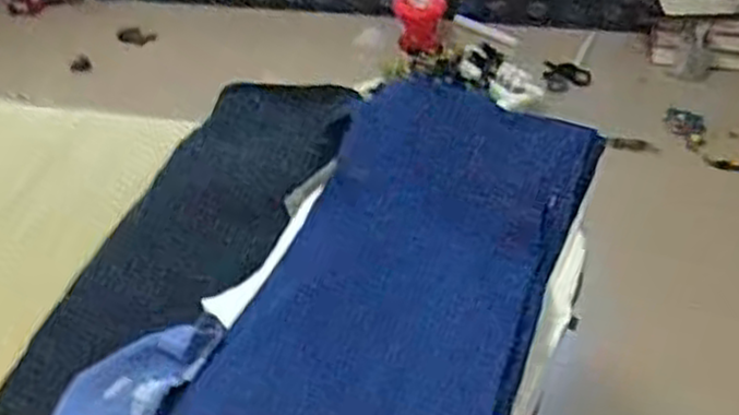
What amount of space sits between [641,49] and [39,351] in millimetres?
1726

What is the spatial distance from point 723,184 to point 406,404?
1592 millimetres

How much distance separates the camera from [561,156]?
838 mm

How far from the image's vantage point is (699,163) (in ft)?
6.247

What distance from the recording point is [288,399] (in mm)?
621

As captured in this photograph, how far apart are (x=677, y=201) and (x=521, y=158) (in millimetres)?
1290

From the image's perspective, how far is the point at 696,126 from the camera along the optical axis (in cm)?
195.5

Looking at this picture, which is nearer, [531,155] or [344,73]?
[531,155]

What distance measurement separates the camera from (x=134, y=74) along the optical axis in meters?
2.286

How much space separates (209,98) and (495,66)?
817 millimetres

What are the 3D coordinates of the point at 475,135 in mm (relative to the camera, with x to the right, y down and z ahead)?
(108, -73, 861)

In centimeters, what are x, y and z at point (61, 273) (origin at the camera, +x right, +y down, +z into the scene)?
(-47.2, 10.1, 124.0)

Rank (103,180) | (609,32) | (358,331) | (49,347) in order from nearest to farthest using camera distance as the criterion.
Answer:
(358,331)
(49,347)
(103,180)
(609,32)

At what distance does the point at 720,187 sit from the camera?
197.3cm

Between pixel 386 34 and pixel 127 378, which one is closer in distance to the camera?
pixel 127 378

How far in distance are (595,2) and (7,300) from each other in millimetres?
1666

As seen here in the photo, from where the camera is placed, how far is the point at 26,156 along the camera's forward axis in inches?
47.79

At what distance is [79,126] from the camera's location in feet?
3.938

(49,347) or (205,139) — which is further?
(205,139)

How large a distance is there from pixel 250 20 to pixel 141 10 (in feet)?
0.979

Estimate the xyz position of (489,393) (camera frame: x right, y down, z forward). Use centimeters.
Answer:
(8.8, 13.8, 61.2)

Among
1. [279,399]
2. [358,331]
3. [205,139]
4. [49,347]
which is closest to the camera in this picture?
[279,399]

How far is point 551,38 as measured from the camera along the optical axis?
6.938 feet
